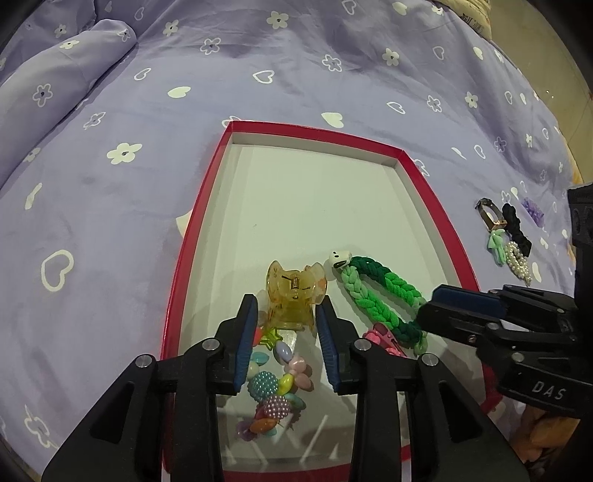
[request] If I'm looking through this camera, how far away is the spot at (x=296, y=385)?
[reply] about 10.8 centimetres
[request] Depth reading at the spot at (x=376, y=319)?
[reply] about 13.3 centimetres
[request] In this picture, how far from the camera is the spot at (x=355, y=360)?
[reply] about 7.2 centimetres
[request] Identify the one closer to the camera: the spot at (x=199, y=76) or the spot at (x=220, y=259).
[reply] the spot at (x=220, y=259)
